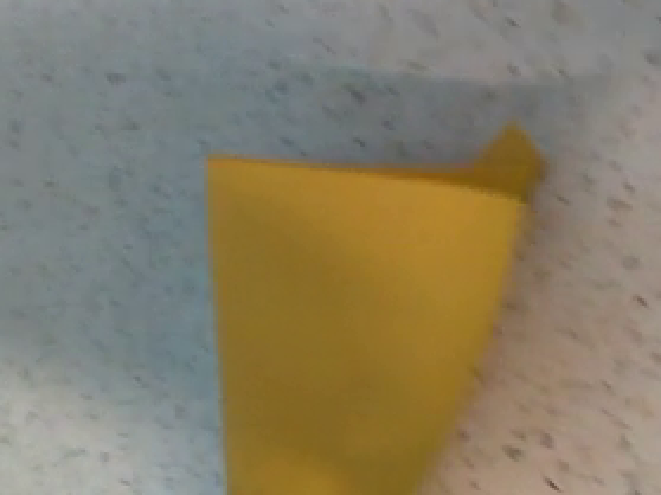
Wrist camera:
### How far apart are point (159,484) and the folded paper @ (354,363) in real space, point to point in centimetres?
12.2 centimetres

### How far apart are point (349,226) and point (190,226) in real space, point to point in centimetres?
10.1 centimetres

### How far apart are point (538,39) and point (607,309) in real space, point to point in centimetres?
6.2 centimetres

### How far apart are point (427,55) and point (202,290) in real space, point to point in centimetres?
10.7 centimetres

### What's the distance to the folded paper @ (354,363) from the camera position in centimetres?
21.5 centimetres

### Depth-wise, which is further back, point (159,484) or point (538,39)?
point (159,484)

### What depth would a depth sensor at the camera report for point (190,226) in centimetres?
29.3 centimetres

